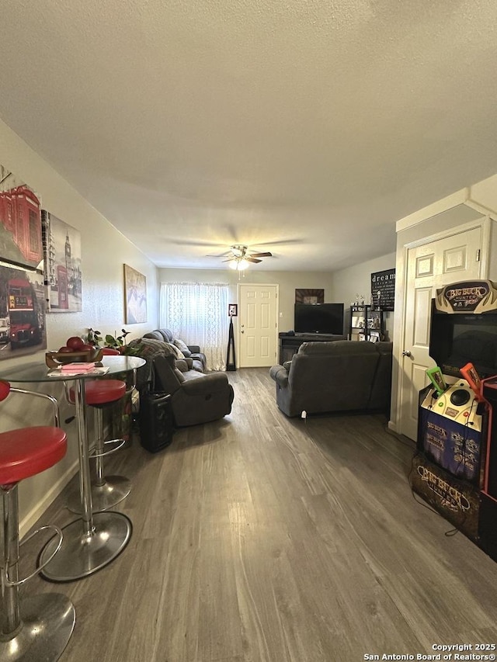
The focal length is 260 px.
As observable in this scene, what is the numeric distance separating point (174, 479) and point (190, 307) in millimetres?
4462

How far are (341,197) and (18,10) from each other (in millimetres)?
2222

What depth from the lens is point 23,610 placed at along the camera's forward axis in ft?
3.74

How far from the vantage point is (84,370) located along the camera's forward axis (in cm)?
127

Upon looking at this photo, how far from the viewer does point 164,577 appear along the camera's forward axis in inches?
51.7

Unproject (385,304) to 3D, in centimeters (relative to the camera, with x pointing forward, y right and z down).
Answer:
(453, 243, -47)

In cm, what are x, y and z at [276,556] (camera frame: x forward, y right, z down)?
(144, 16, 127)

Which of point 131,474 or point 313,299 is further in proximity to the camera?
point 313,299

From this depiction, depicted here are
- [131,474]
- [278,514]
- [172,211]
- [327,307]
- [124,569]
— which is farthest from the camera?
[327,307]

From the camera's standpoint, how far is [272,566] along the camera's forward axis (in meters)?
1.39

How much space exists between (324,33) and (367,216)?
2144 mm

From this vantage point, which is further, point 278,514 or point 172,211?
point 172,211

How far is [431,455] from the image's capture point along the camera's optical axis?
187cm

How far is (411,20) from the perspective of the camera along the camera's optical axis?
93 cm

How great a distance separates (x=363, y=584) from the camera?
4.24 feet

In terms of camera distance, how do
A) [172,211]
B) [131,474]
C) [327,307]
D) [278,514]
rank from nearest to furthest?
[278,514] < [131,474] < [172,211] < [327,307]

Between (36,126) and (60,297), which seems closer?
(36,126)

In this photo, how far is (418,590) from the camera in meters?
1.27

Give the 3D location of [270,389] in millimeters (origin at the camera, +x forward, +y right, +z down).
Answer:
(4688, 406, 1083)

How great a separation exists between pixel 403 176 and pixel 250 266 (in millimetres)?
4127

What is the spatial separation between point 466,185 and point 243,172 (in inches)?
75.0

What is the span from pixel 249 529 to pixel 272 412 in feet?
6.53

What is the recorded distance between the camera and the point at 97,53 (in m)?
1.06
